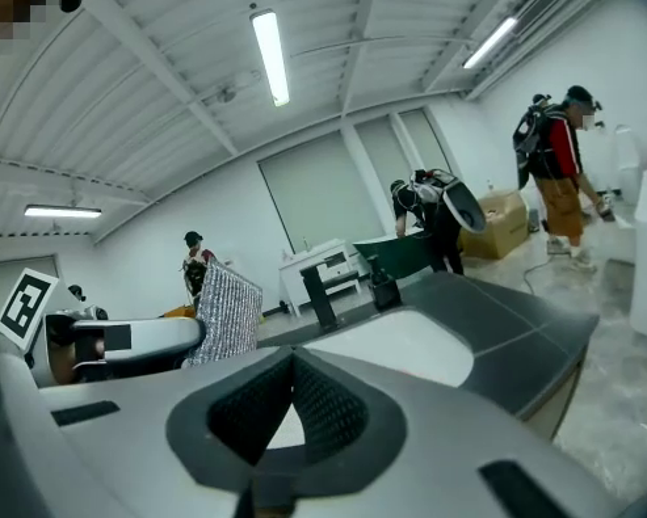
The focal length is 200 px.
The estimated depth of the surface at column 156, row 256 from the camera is 2.9 metres.
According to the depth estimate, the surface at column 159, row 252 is 2.9 metres from the camera.
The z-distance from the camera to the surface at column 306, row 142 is 3.1 metres.
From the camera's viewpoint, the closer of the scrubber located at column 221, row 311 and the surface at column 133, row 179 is the scrubber located at column 221, row 311.
